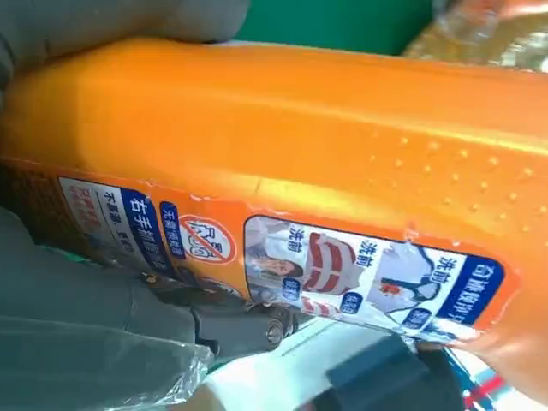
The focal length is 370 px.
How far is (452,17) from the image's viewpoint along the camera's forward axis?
1.246ft

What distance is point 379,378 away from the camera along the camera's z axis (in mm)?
1089

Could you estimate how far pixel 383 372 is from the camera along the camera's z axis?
1.098 meters

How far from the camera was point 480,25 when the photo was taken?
37.9cm

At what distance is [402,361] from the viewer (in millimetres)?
1116

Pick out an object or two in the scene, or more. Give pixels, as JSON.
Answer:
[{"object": "labelled bottle", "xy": [330, 163]}]

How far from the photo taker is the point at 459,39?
1.277 ft

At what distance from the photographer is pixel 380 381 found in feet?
3.552
